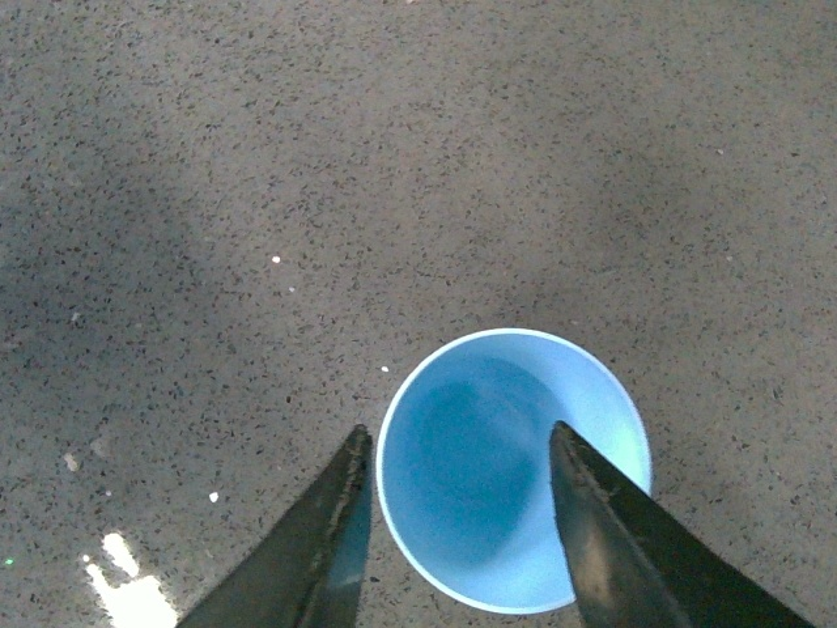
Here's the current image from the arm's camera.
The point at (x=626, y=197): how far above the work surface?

approx. 0.0 centimetres

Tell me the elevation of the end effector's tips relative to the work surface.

approx. 13.5 centimetres

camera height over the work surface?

approx. 23.6 centimetres

